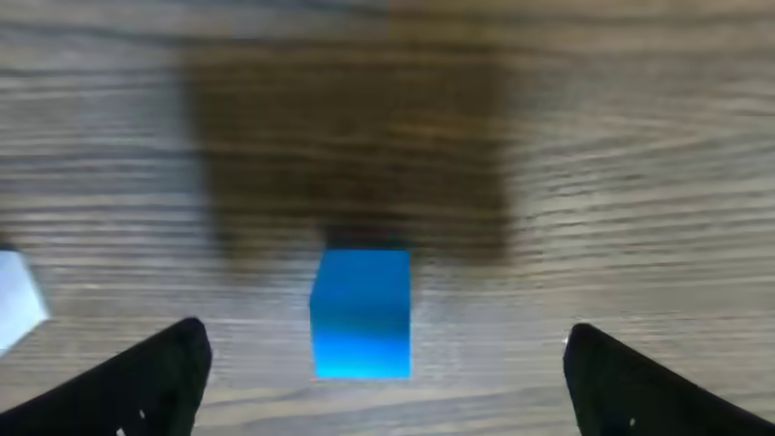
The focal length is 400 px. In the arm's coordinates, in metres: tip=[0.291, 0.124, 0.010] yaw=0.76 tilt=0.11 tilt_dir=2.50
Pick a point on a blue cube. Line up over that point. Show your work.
Blue cube: at (361, 314)
Spot straight below the gripper: (387, 337)
Gap right in the image ≈ -0.007 m
Gap up in the image ≈ 0.006 m
Image right, in the arm's axes = (cos(yaw), sin(yaw)) = (cos(0.76), sin(0.76)) = (0.725, 0.689)
Image up, in the arm's axes = (-sin(yaw), cos(yaw)) = (-0.689, 0.725)
Move = gap right × image right + gap up × image up = -0.007 × (0.725, 0.689) + 0.006 × (-0.689, 0.725) = (-0.009, 0.000) m
Target = tip + move = (0.291, 0.124) + (-0.009, 0.000) = (0.282, 0.124) m
Length of the move = √((-0.009)² + 0.000²) = 0.009 m
Already lined up (within 0.02 m)? 0.009 < 0.02, so yes
